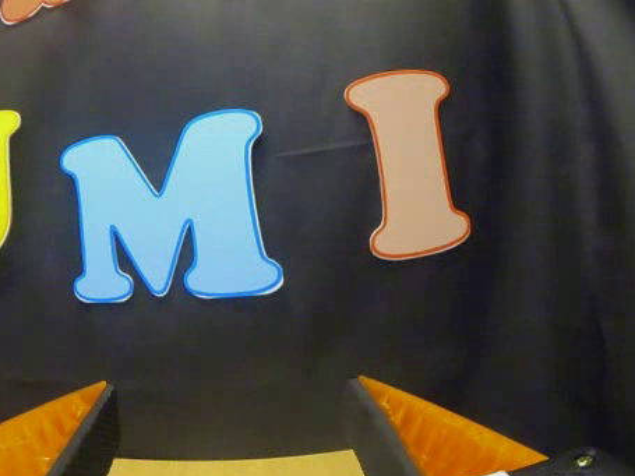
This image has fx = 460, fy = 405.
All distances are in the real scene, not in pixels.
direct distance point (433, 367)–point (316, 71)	21.7 inches.
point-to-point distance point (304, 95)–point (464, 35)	11.3 inches.
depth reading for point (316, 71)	24.5 inches.
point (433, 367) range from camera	27.1 inches.
